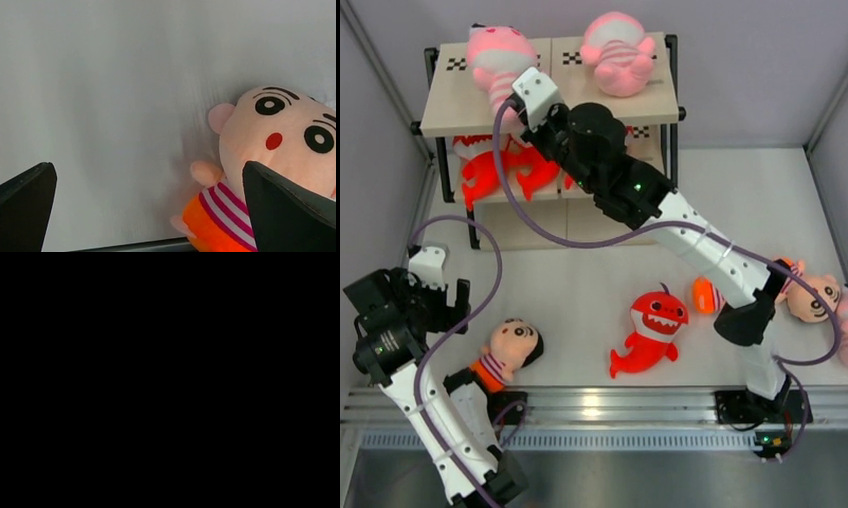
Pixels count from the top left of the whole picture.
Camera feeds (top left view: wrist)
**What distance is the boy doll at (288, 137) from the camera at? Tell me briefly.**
About 26.5 cm.

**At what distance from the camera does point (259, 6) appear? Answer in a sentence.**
I'd say 35.1 cm.

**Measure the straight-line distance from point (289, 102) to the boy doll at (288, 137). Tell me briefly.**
Approximately 3.1 cm.

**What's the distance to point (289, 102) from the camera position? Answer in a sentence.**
The camera is 27.8 cm from point (289, 102).

